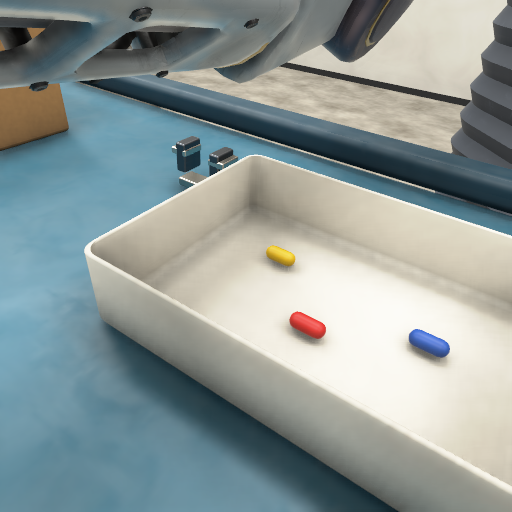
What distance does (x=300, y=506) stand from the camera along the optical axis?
0.162 metres

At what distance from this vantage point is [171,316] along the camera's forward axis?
0.605ft

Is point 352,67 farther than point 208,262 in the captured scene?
Yes

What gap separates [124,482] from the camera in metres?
0.166

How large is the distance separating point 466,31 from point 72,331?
4.370m

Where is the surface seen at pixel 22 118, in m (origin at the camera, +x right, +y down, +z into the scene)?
(-0.232, -0.137, 0.407)

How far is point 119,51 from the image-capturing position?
144 millimetres

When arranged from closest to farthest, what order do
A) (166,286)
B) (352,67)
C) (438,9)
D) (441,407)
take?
(441,407) → (166,286) → (438,9) → (352,67)

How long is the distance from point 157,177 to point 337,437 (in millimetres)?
291

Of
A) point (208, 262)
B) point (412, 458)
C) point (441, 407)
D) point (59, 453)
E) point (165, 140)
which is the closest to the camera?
point (412, 458)

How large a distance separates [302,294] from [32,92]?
34.5 centimetres

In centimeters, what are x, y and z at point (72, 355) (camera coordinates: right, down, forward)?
(-9.6, 5.2, 21.4)

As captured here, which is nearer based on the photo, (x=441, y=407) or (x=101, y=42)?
(x=101, y=42)

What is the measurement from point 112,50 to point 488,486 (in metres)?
0.187

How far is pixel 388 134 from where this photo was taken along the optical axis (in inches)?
116.43

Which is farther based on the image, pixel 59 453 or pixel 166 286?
pixel 166 286

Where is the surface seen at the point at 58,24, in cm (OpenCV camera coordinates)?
(-5.0, -5.8, 10.3)

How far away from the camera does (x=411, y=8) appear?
12.254 ft

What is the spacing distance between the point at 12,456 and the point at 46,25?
165 millimetres

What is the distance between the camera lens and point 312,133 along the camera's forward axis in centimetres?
42.7

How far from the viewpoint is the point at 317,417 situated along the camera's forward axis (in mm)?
159

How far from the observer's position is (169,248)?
266 mm
